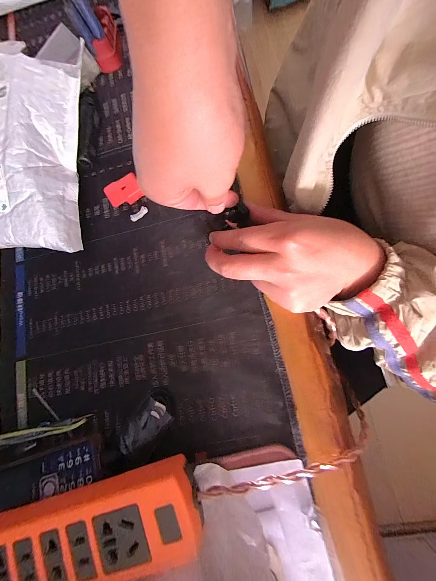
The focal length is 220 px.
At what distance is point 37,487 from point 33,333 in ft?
0.461

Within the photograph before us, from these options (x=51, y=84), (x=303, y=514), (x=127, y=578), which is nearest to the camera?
(x=127, y=578)

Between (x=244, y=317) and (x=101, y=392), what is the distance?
0.159 meters

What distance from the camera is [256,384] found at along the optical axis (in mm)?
207

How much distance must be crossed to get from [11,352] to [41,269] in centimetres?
9.5

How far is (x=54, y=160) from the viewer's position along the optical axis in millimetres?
236

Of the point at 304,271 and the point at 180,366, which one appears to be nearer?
the point at 304,271

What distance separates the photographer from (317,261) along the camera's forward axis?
0.171 metres

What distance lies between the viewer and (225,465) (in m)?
0.190

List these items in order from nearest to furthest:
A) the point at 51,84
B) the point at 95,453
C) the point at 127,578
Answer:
the point at 127,578, the point at 95,453, the point at 51,84

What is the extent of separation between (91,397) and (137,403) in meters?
0.049

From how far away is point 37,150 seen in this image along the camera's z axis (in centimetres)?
22.4

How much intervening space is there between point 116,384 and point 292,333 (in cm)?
17.9

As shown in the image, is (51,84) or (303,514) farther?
(51,84)

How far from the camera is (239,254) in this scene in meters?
0.190

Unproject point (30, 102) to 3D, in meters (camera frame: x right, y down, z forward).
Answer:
(-0.183, -0.184, 0.219)

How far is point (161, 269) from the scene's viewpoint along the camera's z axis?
237 millimetres

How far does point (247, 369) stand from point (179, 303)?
9.2cm

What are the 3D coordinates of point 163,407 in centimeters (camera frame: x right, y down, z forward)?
(-5.1, 10.8, 20.7)

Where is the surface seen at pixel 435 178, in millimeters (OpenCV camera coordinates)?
(167, -86, 172)

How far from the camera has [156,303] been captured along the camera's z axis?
232 millimetres

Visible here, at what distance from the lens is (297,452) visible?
0.618 feet

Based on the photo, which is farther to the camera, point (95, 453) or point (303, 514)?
point (95, 453)
